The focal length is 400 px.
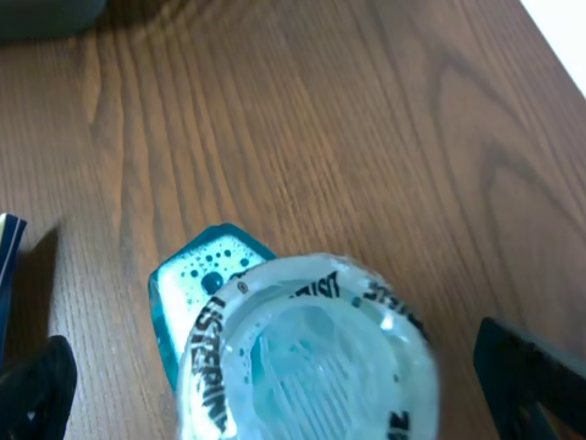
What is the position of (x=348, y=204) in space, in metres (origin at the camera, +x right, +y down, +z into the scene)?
(0.034, -0.009, 0.248)

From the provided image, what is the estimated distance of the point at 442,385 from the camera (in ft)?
0.74

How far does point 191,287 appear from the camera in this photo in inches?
3.38

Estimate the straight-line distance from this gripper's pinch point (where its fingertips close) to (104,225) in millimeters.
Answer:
157

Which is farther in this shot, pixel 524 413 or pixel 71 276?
pixel 71 276

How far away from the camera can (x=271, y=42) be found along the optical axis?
275mm

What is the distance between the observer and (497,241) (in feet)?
0.85

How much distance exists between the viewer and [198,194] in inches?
9.06

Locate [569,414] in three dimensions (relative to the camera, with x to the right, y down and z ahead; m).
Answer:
(0.047, 0.033, 0.070)

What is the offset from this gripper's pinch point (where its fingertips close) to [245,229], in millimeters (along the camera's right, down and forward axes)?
(-20, -29, 135)

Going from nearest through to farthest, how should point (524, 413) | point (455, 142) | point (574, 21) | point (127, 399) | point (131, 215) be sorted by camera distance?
point (524, 413)
point (127, 399)
point (131, 215)
point (455, 142)
point (574, 21)

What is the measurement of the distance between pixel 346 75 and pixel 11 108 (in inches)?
8.47

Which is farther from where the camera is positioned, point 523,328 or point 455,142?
point 455,142

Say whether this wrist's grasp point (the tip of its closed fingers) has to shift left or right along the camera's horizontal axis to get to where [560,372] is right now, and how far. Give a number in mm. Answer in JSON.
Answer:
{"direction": "right", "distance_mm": 54}

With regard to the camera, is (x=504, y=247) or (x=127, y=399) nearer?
(x=127, y=399)

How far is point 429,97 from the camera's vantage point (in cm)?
28.6

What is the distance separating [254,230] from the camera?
0.23 metres

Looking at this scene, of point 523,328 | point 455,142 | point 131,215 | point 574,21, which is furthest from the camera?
point 574,21

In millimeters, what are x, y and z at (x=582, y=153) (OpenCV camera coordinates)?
(207, -48, 297)

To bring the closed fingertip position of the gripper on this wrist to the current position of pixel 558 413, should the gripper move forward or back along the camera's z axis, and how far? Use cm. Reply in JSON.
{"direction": "back", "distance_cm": 2.2}

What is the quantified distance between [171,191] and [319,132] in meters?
0.10

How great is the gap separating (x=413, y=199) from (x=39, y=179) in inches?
8.84

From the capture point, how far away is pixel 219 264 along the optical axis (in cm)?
8.9

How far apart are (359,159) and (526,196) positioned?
0.12 metres

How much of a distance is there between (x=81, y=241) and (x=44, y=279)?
0.03 m

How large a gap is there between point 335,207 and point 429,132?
0.296ft

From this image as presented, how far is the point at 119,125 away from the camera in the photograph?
234mm
